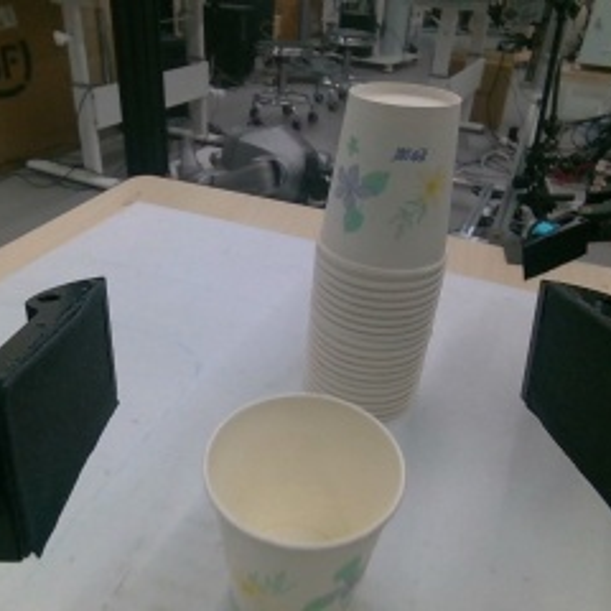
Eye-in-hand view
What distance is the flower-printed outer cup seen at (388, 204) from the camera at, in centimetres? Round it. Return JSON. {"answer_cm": 26}
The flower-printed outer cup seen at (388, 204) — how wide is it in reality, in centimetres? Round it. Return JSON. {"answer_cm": 6}
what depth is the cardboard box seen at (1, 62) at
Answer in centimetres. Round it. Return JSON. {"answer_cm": 214}
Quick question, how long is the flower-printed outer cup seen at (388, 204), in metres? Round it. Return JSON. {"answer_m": 0.09}
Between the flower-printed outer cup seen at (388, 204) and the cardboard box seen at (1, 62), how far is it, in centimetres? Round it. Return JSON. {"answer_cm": 235}
